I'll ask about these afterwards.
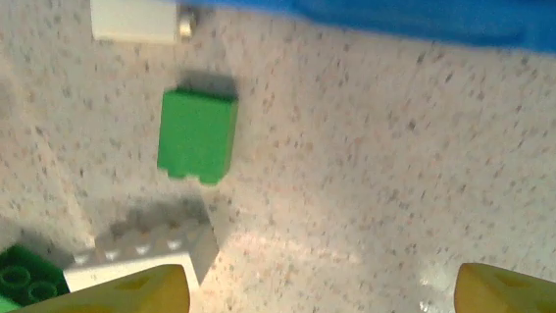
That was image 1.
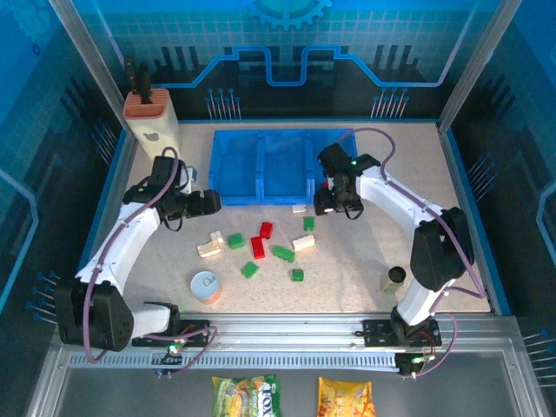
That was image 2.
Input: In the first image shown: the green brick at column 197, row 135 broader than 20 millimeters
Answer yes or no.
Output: yes
